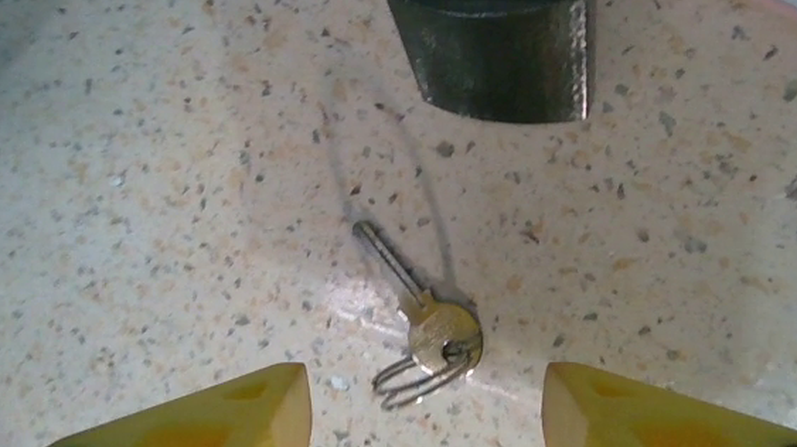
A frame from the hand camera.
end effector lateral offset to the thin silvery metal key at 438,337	0.3 cm right
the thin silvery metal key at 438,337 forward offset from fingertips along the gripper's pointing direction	2.6 cm
